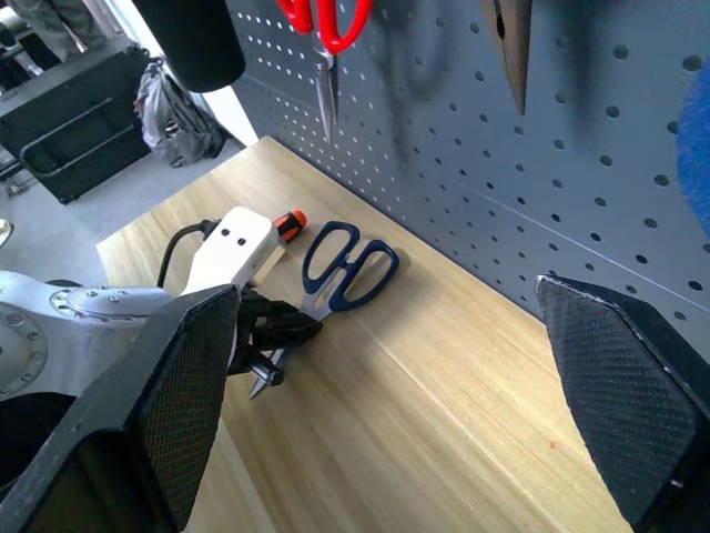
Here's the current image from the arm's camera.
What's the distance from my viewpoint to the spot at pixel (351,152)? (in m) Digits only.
0.443
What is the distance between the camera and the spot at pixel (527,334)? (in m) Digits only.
0.330
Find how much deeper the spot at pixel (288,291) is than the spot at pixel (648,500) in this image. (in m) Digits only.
0.370
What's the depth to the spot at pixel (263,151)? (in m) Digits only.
0.647
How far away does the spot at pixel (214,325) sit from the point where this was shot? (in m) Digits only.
0.088
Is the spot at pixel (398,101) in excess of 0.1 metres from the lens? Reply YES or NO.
YES
